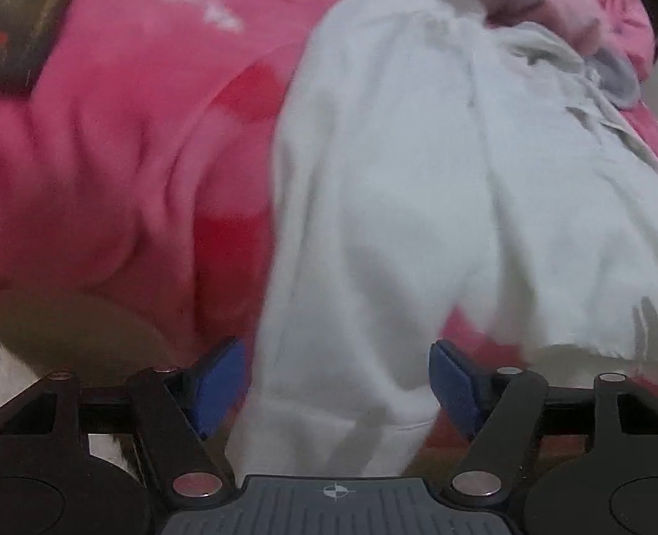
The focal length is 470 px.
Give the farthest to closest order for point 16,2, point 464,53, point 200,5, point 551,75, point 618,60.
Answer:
point 618,60 → point 551,75 → point 464,53 → point 200,5 → point 16,2

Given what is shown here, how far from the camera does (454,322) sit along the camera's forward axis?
0.650ft

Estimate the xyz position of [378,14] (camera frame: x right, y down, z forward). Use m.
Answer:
(0.041, -0.211, 0.355)

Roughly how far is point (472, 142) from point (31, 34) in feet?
0.825

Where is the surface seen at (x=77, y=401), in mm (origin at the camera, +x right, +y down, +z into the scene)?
(-50, 28, 83)

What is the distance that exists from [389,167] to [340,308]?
0.257 ft

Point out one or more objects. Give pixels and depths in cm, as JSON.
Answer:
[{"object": "pink bed sheet", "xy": [52, 151], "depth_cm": 14.8}, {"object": "white garment", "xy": [431, 176], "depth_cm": 22.4}]

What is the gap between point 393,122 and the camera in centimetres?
24.3

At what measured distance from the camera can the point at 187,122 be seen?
0.169m

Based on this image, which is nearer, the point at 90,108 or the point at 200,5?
the point at 90,108

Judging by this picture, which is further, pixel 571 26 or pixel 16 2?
pixel 571 26

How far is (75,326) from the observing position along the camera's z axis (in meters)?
0.184

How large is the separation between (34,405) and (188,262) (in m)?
0.094

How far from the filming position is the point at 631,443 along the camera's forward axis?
0.211ft

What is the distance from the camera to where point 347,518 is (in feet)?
0.188

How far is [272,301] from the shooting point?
0.546ft

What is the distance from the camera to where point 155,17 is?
0.224 meters

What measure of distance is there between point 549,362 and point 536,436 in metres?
0.143
